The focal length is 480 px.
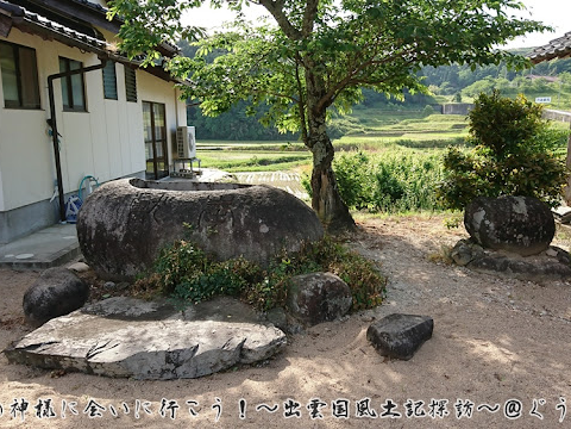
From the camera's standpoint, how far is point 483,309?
5.53 metres

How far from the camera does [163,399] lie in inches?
150

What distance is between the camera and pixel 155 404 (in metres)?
3.77

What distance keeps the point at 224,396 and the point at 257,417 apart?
410 mm

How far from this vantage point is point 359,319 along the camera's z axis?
5.26 metres

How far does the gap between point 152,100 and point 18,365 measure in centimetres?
1167

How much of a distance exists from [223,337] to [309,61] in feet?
16.6

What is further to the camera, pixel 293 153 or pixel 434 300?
pixel 293 153

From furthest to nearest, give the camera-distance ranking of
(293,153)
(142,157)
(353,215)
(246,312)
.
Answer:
(293,153)
(142,157)
(353,215)
(246,312)

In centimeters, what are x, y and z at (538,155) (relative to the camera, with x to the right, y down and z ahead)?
(385, -90, 708)

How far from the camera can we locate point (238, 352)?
170 inches

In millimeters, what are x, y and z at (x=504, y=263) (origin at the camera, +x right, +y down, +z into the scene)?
(3128, 704, 6646)

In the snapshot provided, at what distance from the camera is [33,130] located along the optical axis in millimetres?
8417

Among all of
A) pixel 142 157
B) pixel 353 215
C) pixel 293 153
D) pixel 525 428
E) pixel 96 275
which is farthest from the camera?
pixel 293 153

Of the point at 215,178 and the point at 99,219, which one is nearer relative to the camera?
the point at 99,219

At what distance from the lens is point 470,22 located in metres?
6.95

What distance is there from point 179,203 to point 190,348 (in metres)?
2.13

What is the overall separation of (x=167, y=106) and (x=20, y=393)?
1368 centimetres

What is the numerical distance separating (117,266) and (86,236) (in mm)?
572

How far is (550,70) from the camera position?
75.7m

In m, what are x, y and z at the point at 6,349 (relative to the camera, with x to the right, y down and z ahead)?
(-2.53, 1.23, 4.45)

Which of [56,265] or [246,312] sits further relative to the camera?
[56,265]

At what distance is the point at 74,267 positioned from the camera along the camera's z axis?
260 inches
